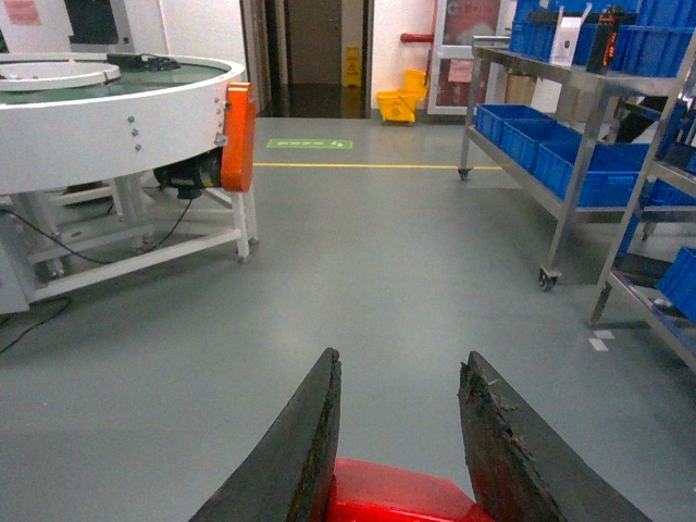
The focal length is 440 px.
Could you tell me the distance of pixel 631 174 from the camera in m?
1.770

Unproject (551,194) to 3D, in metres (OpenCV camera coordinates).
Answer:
(0.888, -0.346, 1.964)

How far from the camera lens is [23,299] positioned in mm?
1504

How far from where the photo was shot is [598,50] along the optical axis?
169.8 centimetres

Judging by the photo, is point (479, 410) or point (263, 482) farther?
point (479, 410)

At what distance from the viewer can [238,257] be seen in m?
2.203

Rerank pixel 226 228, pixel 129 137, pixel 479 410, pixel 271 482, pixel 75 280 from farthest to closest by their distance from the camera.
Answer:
1. pixel 226 228
2. pixel 75 280
3. pixel 129 137
4. pixel 479 410
5. pixel 271 482

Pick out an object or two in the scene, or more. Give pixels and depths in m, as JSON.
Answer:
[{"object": "shelf", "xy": [576, 164], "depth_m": 1.710}, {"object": "red block", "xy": [396, 498], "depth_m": 0.083}]

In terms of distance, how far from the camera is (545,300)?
1.924 metres

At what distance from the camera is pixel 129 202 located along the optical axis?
6.864 feet

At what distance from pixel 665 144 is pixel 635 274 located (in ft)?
1.659

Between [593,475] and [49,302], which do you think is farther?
[49,302]

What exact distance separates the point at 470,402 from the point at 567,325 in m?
1.891

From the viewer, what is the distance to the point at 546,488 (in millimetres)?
63

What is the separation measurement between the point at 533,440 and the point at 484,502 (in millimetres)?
22

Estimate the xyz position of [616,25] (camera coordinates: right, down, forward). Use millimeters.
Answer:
(982, -923, 1636)

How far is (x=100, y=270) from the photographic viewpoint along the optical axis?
174.5 cm

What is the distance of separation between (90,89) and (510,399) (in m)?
2.048
